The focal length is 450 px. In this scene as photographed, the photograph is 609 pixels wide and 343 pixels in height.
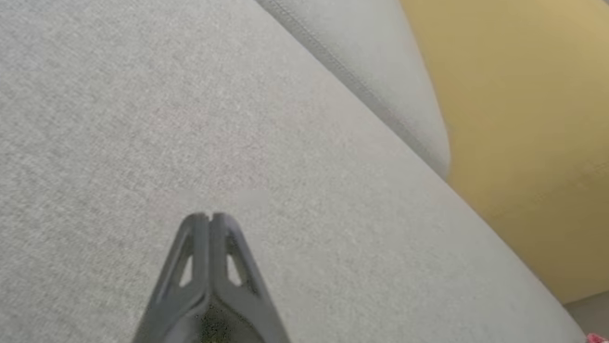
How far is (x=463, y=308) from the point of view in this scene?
36.1cm

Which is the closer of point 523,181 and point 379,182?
point 379,182

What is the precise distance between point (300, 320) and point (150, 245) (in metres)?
0.09

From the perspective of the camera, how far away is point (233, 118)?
0.26 metres

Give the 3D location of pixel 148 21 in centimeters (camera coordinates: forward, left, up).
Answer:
(25.1, 8.9, 8.7)

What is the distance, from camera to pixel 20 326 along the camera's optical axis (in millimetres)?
124

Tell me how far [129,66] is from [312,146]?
0.14 m

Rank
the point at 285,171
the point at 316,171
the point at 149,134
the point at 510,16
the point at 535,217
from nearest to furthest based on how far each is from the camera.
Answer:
the point at 149,134, the point at 285,171, the point at 316,171, the point at 535,217, the point at 510,16

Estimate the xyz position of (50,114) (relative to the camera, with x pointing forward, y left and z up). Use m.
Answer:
(0.167, 0.101, 0.023)

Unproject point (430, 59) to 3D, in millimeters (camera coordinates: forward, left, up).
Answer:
(1156, -289, 262)

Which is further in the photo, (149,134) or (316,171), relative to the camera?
(316,171)

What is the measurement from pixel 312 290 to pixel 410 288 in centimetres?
10.2

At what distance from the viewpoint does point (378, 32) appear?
2.558ft

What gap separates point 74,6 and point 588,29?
94.8 cm

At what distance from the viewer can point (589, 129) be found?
761 mm

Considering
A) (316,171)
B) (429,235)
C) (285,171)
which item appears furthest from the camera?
(429,235)

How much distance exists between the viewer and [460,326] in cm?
34.3

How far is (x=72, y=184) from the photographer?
6.28 inches

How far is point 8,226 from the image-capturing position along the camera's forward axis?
0.440 ft

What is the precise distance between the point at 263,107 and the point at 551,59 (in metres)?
0.78

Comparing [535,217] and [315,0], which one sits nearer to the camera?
[315,0]

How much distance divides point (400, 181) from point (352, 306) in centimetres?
17.8

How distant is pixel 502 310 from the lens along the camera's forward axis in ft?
1.40
